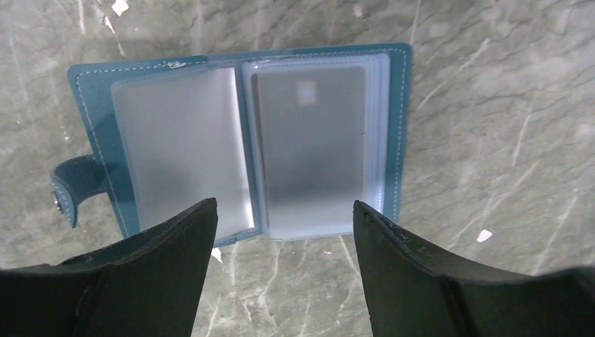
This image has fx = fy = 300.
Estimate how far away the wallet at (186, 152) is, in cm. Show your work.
Real size ≈ 16.9 cm
Edges: (64, 161), (405, 136)
Size in pixels = √((405 − 64)² + (161 − 136)²) = 342 px
Distance = focal length × real size ÷ size in pixels = 300 × 16.9 ÷ 342 = 14.8 cm
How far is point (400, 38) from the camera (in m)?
0.148
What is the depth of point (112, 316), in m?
0.066
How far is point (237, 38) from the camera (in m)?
0.146
